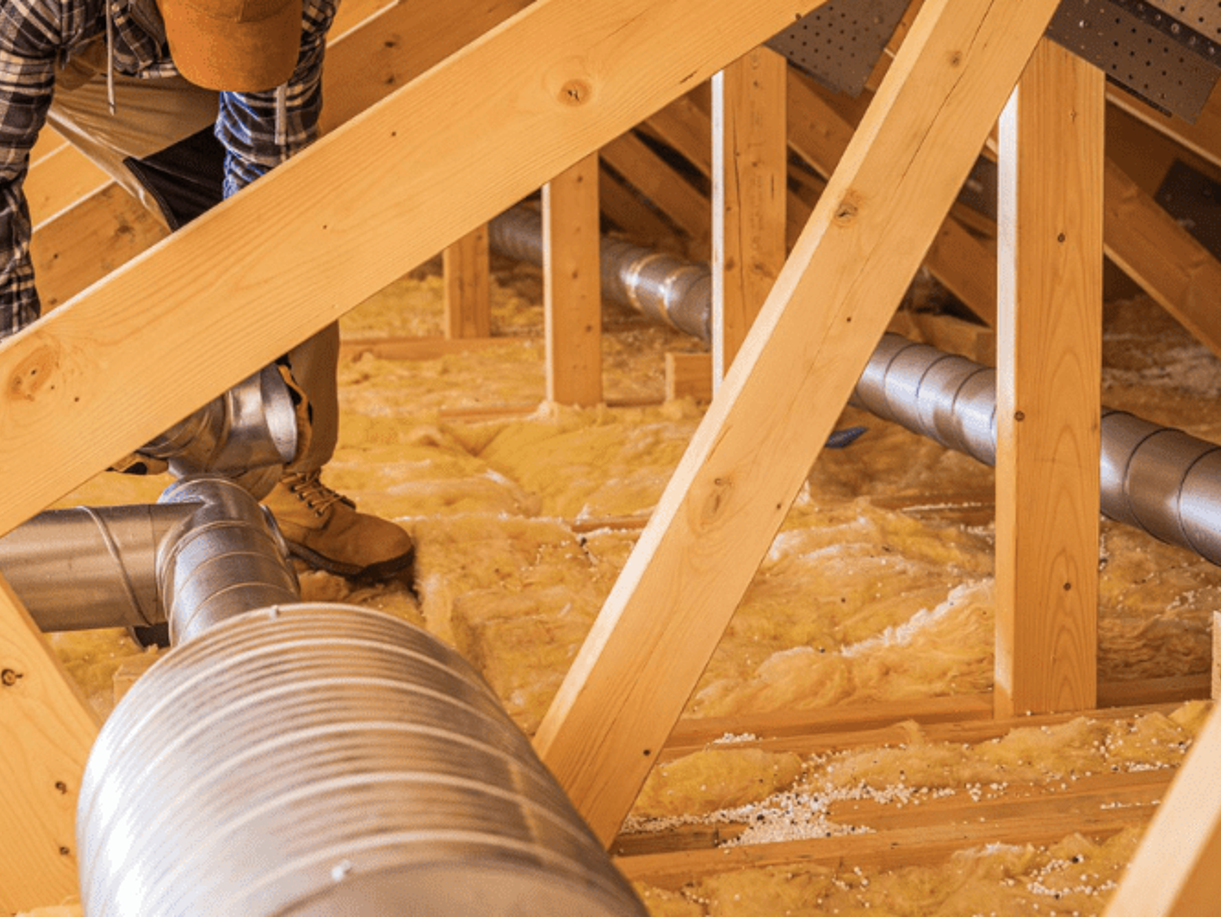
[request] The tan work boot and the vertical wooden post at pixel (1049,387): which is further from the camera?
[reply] the tan work boot
